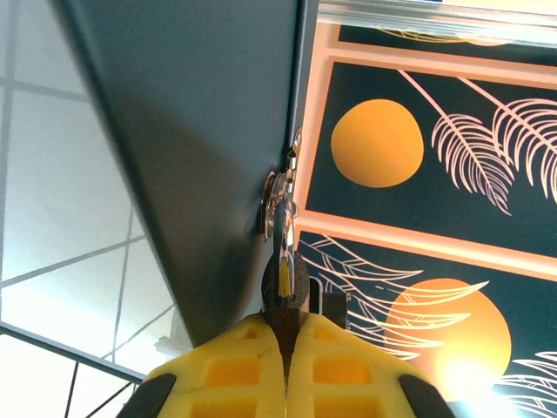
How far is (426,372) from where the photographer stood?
0.642 meters

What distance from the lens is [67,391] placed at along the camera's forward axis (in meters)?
0.244

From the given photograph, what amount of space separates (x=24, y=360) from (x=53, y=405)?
55 millimetres

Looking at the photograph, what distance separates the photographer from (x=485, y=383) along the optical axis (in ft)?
2.055

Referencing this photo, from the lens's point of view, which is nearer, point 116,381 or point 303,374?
point 303,374

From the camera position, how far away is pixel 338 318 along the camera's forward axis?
0.224 metres

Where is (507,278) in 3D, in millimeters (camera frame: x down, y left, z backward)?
(124, -425, -628)

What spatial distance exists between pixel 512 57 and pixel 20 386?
0.841 metres

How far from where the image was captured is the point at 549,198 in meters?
0.624

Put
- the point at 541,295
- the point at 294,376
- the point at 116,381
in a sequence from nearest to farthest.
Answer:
the point at 294,376 < the point at 116,381 < the point at 541,295

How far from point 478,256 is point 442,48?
0.406m

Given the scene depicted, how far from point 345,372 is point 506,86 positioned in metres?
0.758

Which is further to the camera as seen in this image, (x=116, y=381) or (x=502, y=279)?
(x=502, y=279)

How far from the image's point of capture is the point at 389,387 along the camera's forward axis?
0.198 feet

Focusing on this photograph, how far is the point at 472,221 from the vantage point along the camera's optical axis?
643 mm

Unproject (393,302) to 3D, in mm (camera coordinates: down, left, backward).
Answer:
(175, -224, -657)

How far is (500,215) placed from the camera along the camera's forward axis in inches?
25.01
